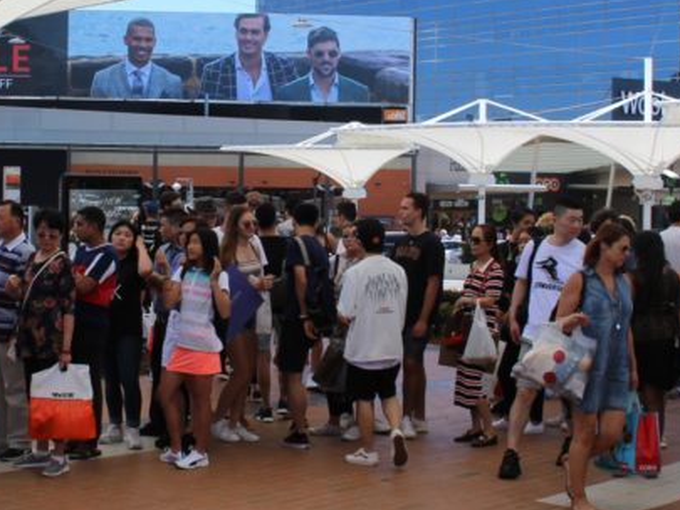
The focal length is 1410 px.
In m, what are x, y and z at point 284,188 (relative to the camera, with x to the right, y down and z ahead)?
(-2.45, -2.92, 61.94)

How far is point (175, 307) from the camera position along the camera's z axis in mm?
9166

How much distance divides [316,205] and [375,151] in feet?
118

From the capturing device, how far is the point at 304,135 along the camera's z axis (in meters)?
66.3

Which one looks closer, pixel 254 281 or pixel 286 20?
pixel 254 281

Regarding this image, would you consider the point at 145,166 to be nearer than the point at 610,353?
No

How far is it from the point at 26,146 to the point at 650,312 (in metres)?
52.1

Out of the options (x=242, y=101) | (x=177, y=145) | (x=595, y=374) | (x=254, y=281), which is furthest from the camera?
(x=242, y=101)

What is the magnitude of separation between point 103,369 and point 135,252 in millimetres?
1032

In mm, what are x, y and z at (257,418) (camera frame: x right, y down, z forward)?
(-656, 1303, 11188)

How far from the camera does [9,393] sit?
29.4 feet

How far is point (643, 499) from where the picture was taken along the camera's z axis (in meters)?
8.52

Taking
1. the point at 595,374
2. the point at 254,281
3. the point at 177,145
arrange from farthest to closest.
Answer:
the point at 177,145 > the point at 254,281 > the point at 595,374

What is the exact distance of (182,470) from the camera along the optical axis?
350 inches

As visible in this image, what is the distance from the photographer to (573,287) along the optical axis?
793 cm

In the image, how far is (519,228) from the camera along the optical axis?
12.4 m

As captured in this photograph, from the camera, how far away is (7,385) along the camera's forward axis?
29.2ft

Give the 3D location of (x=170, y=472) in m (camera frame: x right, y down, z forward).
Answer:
(-1.07, 1.37, 8.84)

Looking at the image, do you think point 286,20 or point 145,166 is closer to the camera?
point 145,166

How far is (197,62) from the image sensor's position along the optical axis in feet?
248

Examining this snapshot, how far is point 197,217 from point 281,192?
51914mm

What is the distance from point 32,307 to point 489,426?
3.64 meters

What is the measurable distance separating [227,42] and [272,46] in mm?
2453
